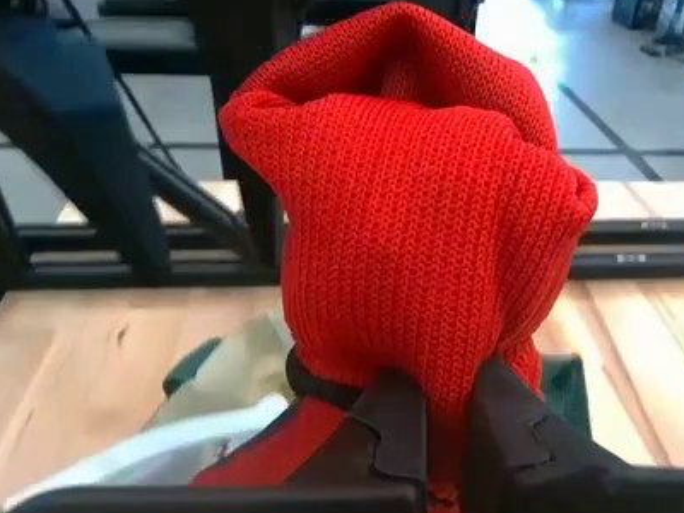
From the camera, how far is the red gloves seen at (423,332)?
=> Looks like 9cm.
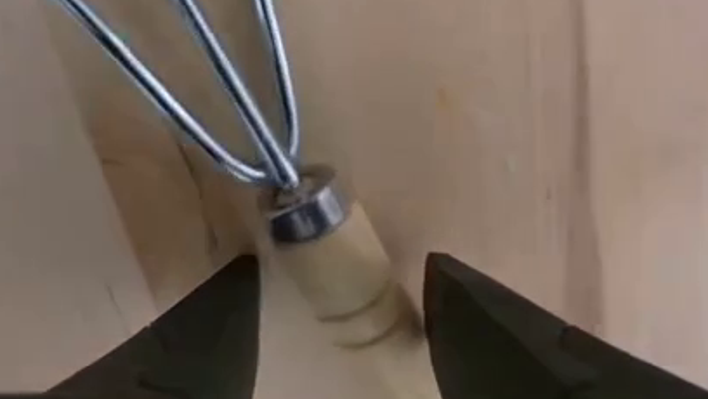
From the camera, how far is the spot at (462,113)?
=> Looks like 11cm.
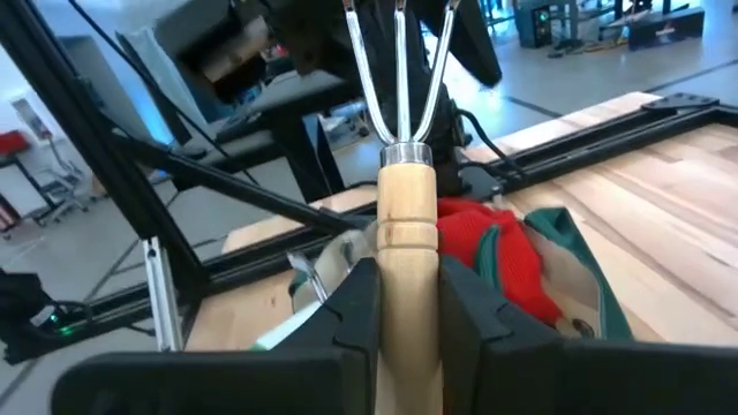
From the camera, how far is the hand rake seen at (401,218)?
=> Looks like 10cm.
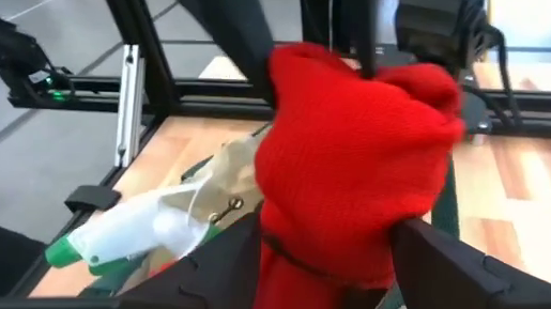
From the camera, how far is the red gloves seen at (347,155)?
=> Looks like 10cm.
